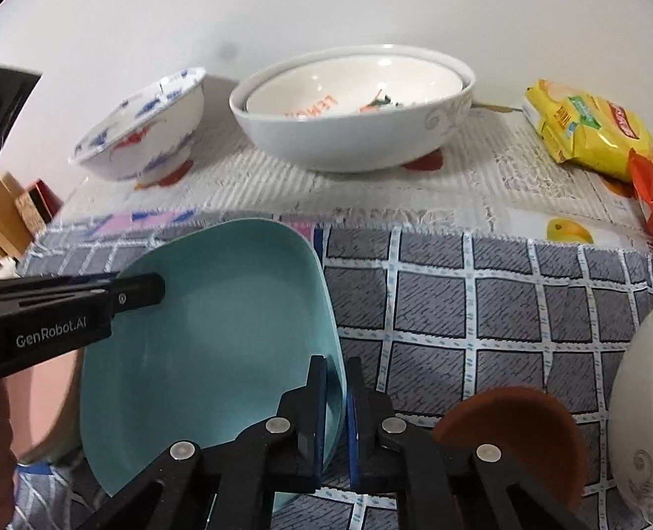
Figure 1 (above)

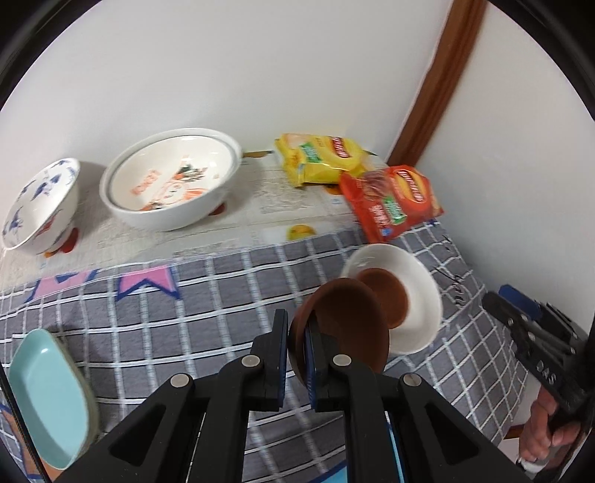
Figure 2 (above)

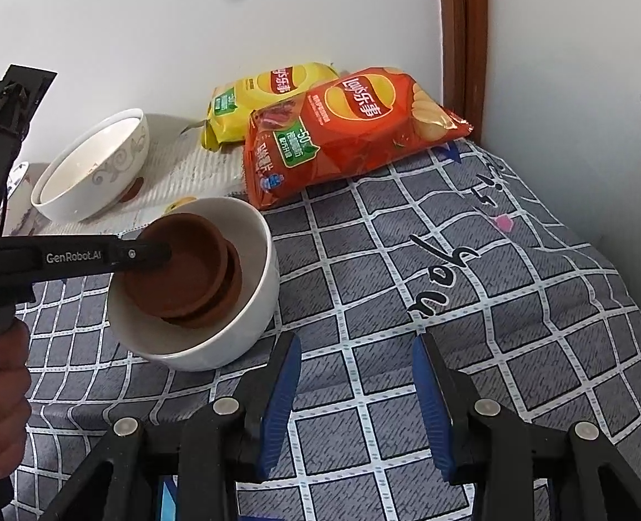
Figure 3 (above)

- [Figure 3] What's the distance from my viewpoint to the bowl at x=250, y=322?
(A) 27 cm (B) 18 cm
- B
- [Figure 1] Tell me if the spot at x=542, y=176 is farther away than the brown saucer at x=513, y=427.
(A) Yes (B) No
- A
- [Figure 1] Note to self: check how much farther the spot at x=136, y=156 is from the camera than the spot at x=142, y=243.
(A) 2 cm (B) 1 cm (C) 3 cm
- C
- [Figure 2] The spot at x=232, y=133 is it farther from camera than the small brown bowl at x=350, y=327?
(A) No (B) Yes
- B
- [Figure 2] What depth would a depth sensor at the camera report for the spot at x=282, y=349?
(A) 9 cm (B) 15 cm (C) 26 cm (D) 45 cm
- A
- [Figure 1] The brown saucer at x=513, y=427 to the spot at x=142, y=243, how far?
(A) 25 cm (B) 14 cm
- A
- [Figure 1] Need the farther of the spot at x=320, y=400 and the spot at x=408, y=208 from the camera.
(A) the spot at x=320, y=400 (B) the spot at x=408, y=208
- B
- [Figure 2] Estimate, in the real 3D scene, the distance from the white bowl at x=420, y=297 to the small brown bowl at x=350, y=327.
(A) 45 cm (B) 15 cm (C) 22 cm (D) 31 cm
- B
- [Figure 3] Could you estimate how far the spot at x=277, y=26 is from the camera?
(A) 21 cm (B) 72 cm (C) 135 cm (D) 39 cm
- D
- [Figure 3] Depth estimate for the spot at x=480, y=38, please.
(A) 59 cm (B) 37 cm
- B
